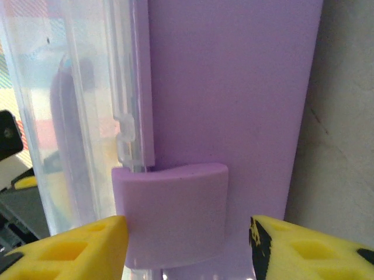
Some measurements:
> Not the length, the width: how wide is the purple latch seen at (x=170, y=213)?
4.0 centimetres
